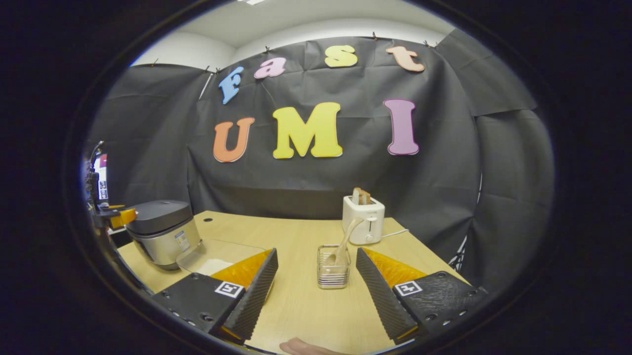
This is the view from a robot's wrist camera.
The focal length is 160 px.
Q: Which is nearer to the camera, would you say: the spot at pixel (252, 121) or the chopstick holder at pixel (333, 267)?
A: the chopstick holder at pixel (333, 267)
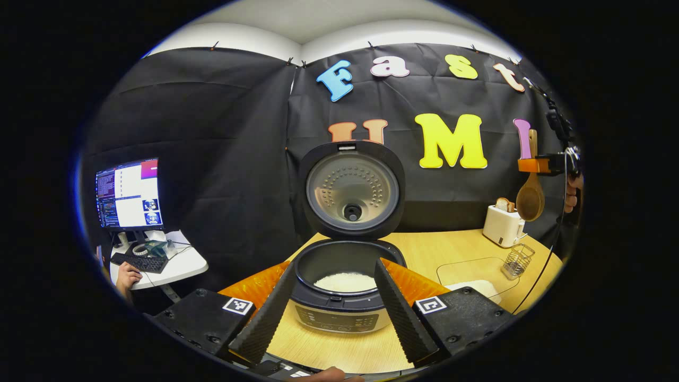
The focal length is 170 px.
Q: Which is nearer to the camera, would you say: the pale wood-grain tabletop at pixel (424, 255) or the rice cooker at pixel (345, 286)?
A: the rice cooker
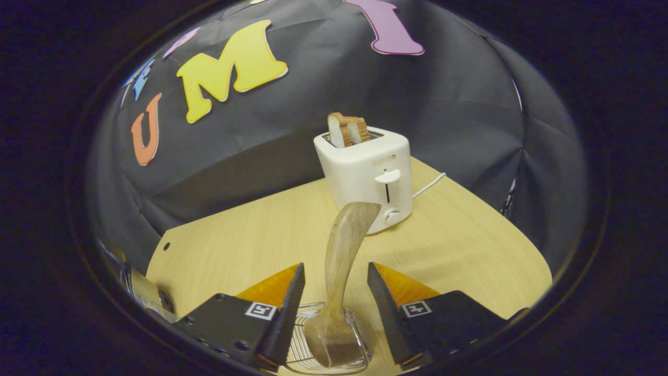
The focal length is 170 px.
Q: Which is nearer to the camera, would you say: the spot at pixel (191, 254) or the toaster at pixel (367, 175)?
A: the toaster at pixel (367, 175)
